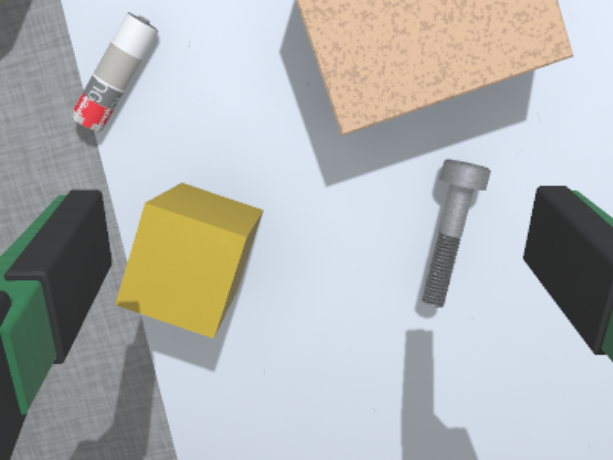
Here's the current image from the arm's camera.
- far object the box at [433, 14] vs the bolt at [452, 224]: the bolt
- distance the block at [188, 258] to point [430, 150]: 11.2 centimetres
- d(the battery at [115, 72], the box at [433, 14]): 12.8 centimetres
- point [414, 302] depth beyond the block at [188, 258]: 5.3 centimetres
- the battery at [115, 72] distance from lens: 22.5 centimetres
- straight-line distance the bolt at [452, 224] to point [272, 277]: 8.2 centimetres
